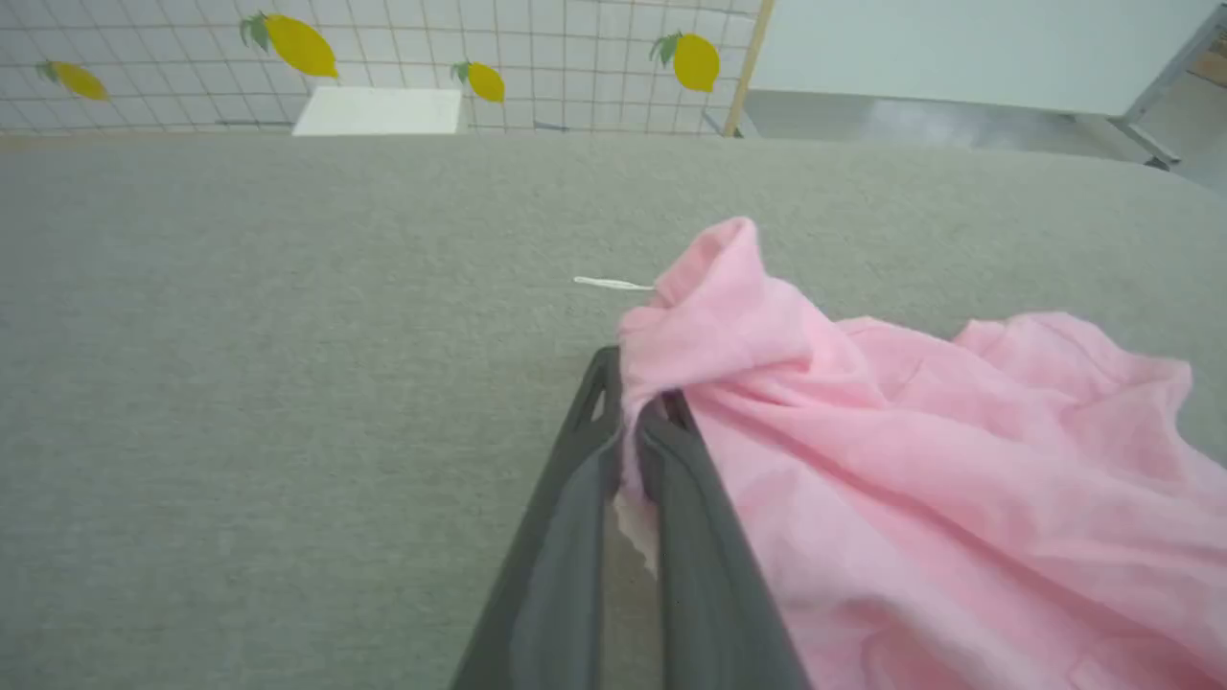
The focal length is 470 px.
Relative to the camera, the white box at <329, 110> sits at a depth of 0.681 m.
